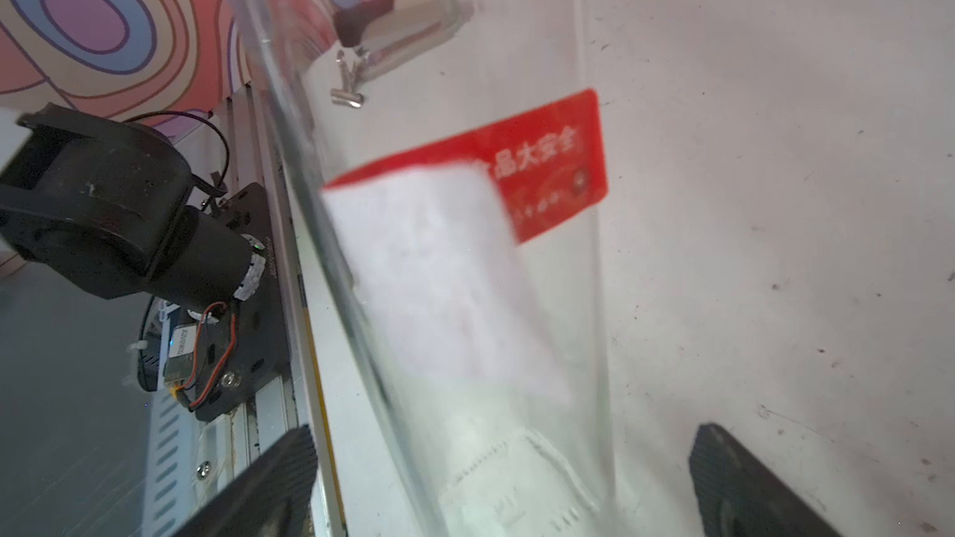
the label near [185, 332] from gripper fingertips (cm)	33.9
